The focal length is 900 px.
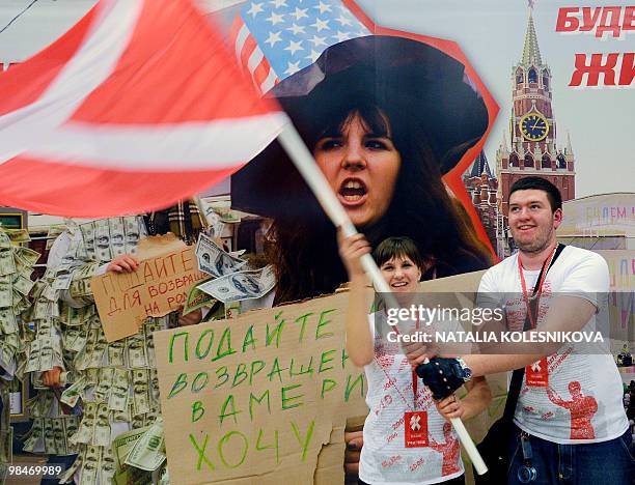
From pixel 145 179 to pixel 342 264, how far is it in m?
0.97

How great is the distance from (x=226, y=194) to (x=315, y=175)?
2.15ft

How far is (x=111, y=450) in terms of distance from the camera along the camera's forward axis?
11.7 feet

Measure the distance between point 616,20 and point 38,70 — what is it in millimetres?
1972

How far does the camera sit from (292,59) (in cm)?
323

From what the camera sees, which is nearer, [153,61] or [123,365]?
[153,61]

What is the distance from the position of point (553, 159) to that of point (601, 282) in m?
0.47

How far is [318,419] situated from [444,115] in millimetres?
1226

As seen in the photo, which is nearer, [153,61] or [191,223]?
[153,61]

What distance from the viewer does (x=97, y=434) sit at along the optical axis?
354 cm

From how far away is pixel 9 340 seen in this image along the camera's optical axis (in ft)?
11.6

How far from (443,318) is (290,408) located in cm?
69

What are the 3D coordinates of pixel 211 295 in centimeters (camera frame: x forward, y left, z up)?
(345, 40, -20)

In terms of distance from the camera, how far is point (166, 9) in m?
2.80

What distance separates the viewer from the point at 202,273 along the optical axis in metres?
3.46

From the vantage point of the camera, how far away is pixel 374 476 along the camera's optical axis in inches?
122

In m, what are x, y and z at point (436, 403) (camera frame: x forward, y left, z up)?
(3.07, -0.40, -0.55)

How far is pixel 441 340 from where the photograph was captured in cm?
318

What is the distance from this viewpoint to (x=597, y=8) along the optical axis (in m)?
3.19

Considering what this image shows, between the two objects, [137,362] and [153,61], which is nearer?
[153,61]

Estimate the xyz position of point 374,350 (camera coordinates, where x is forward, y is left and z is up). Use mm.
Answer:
(3143, -196, -377)
